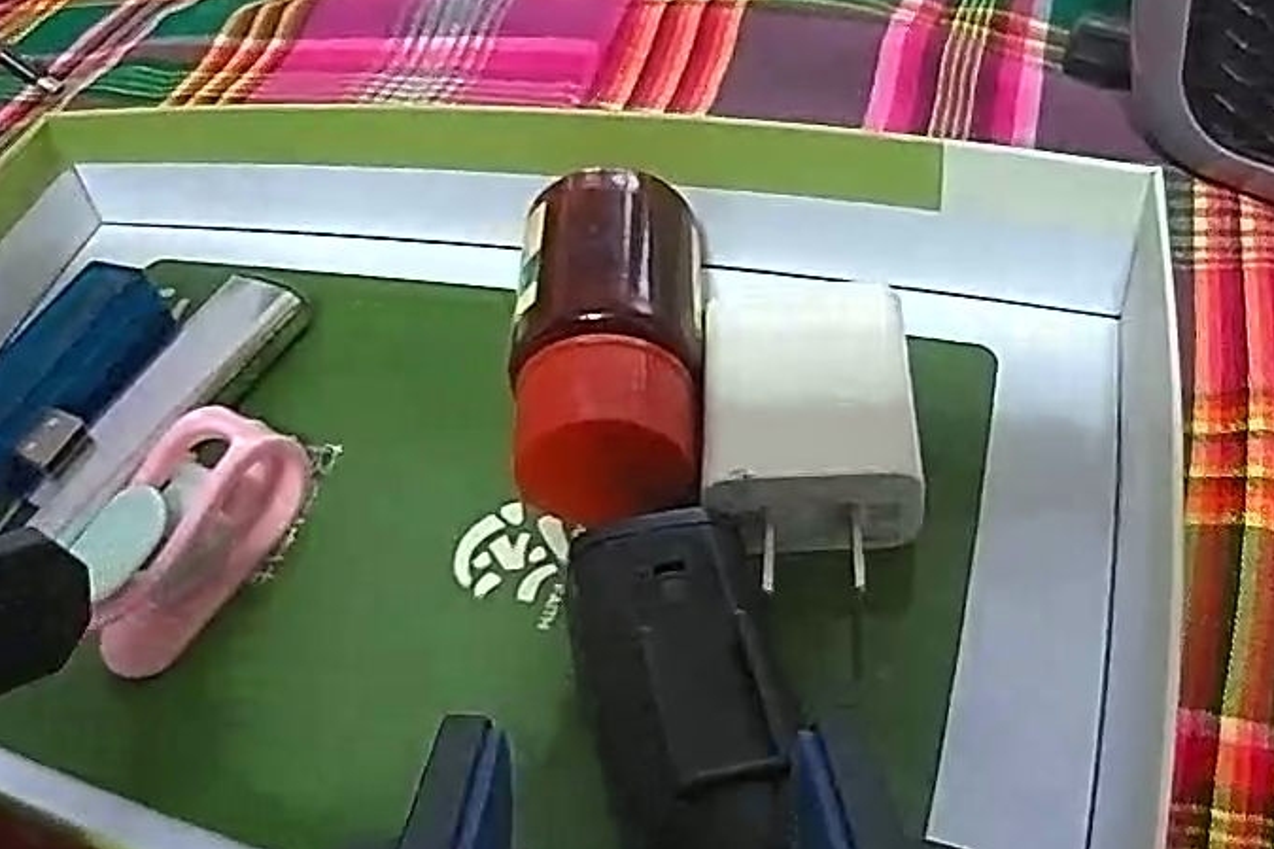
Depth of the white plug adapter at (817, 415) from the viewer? 17.1 cm.
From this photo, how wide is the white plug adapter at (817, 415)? 3.2 cm.
